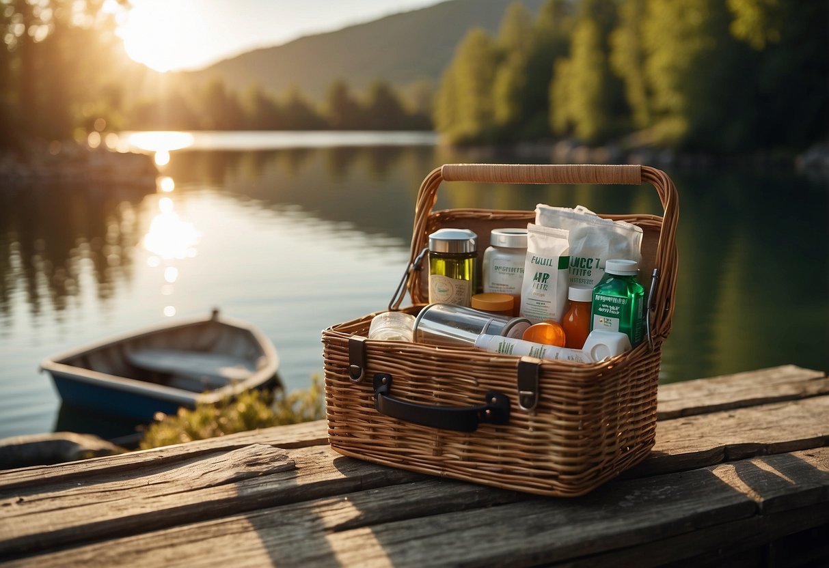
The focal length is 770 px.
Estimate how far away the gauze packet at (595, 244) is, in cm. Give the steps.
Edges: (537, 224), (635, 225)
Physical size ≈ 26.3 cm
Apparent size = √((635 − 537)² + (225 − 224)²) = 98 px
Distance from the camera = focal length × physical size / apparent size = 770 × 26.3 / 98 = 206.6 cm
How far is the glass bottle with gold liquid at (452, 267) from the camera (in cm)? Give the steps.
Edges: (451, 228), (451, 304)
Physical size ≈ 21.9 cm
Apparent size = 304 − 228 = 76 px
Distance from the camera = focal length × physical size / apparent size = 770 × 21.9 / 76 = 221.9 cm
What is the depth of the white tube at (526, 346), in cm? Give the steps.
Edges: (474, 340), (592, 361)
Physical size ≈ 28.7 cm
Apparent size = √((592 − 474)² + (361 − 340)²) = 120 px
Distance from the camera = focal length × physical size / apparent size = 770 × 28.7 / 120 = 184.2 cm
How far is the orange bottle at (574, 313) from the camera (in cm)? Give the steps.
Edges: (580, 284), (574, 349)
Physical size ≈ 17.0 cm
Apparent size = √((580 − 574)² + (349 − 284)²) = 65 px
Distance from the camera = focal length × physical size / apparent size = 770 × 17.0 / 65 = 201.4 cm
